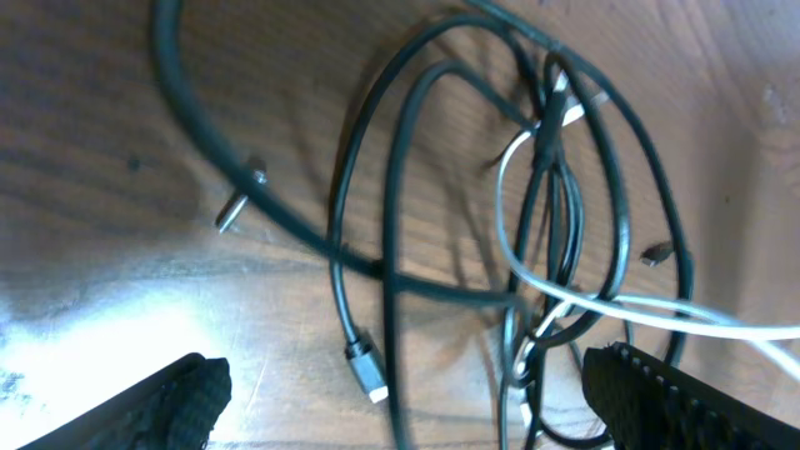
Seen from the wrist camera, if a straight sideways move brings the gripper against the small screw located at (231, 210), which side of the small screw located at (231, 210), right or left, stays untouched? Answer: left
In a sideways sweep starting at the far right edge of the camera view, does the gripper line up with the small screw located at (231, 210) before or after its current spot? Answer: after
